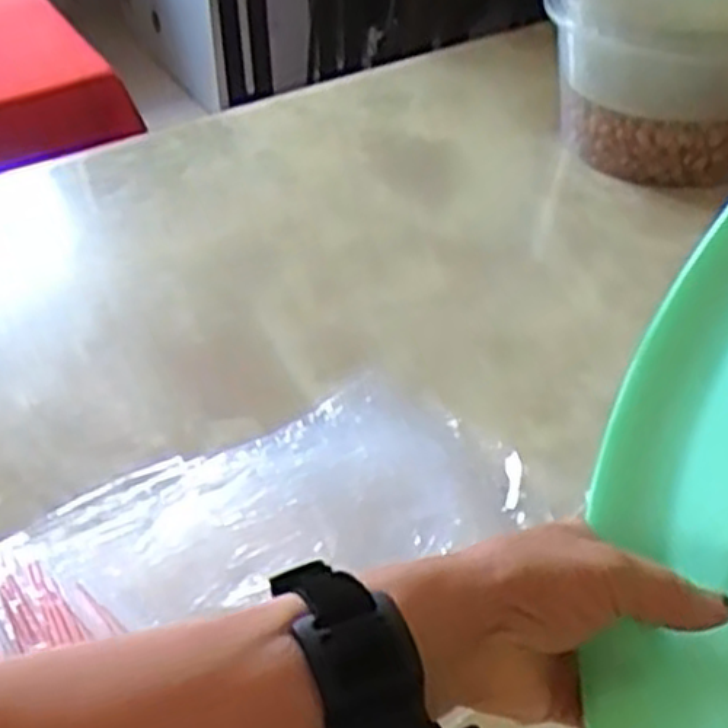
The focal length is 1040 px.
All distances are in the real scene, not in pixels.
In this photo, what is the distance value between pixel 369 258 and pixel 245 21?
1.432 meters

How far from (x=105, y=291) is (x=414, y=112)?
42.2 centimetres

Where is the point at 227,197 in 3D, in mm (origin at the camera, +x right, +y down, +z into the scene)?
(-115, -137, 887)

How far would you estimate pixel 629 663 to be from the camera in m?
0.386

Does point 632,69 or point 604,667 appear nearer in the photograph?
point 604,667

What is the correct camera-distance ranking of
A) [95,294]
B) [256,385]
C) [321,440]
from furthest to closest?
[95,294]
[256,385]
[321,440]

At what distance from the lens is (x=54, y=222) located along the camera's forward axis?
1.014m

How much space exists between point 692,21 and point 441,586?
642 mm

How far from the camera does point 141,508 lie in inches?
23.95

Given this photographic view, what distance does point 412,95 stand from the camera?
1.103 m

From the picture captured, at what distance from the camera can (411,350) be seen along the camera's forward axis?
29.43 inches

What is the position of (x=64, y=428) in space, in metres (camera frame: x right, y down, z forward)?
(-0.204, 0.045, 0.698)

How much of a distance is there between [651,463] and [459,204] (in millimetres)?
535

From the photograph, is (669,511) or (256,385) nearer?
(669,511)

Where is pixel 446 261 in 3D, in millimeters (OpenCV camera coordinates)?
(65, -80, 848)

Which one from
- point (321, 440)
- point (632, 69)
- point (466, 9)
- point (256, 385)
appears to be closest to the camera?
point (321, 440)

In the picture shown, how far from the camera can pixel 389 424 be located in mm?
657

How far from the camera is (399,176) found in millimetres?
938

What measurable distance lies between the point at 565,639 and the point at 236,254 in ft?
1.680

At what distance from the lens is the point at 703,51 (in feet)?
2.845

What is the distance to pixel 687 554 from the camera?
423 millimetres

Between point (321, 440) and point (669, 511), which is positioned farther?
point (321, 440)

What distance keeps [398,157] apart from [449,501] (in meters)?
0.442
